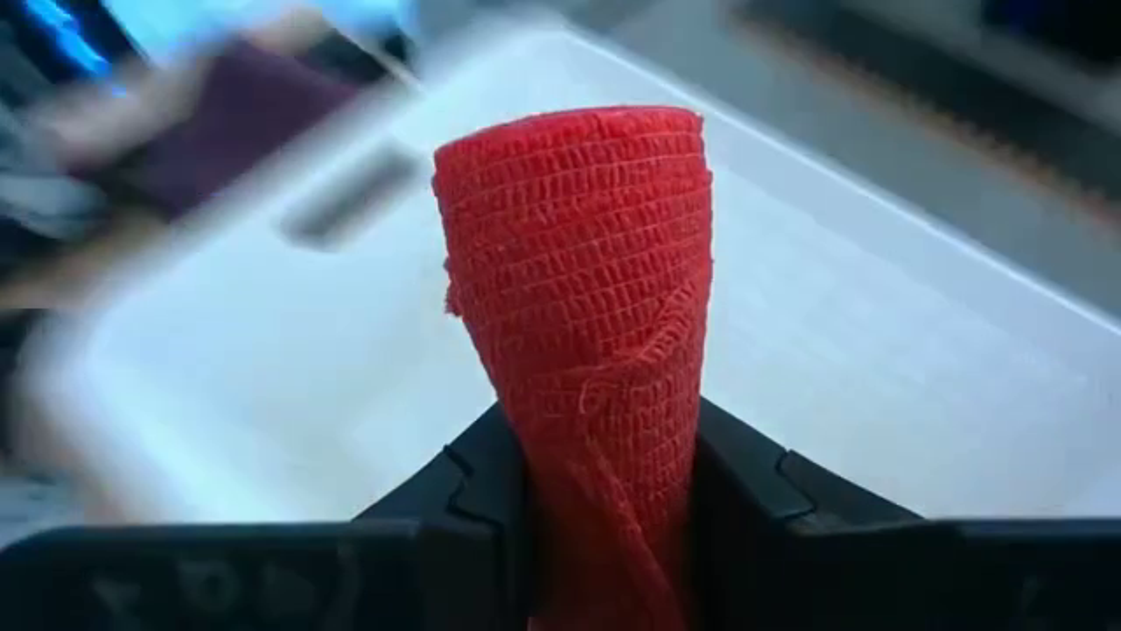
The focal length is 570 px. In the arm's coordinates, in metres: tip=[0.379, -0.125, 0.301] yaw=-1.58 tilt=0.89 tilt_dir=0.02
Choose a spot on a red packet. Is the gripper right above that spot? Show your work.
Red packet: at (577, 263)
Where the gripper would land: (613, 414)
Gap right in the picture: about -0.007 m
Gap up in the picture: about 0.002 m
Picture right, in the arm's axes = (cos(yaw), sin(yaw)) = (cos(-1.58), sin(-1.58)) = (-0.009, -1.000)
Picture up, in the arm's axes = (-sin(yaw), cos(yaw)) = (1.000, -0.009)
Move = gap right * picture right + gap up * picture up = -0.007 * (-0.009, -1.000) + 0.002 * (1.000, -0.009) = (0.002, 0.007) m
New position = tip + move = (0.379, -0.125) + (0.002, 0.007) = (0.381, -0.118) m
Distance to move = sqrt(0.002^2 + 0.007^2) = 0.007 m
Lined up (within 0.02 m)? 0.007 < 0.02, so yes
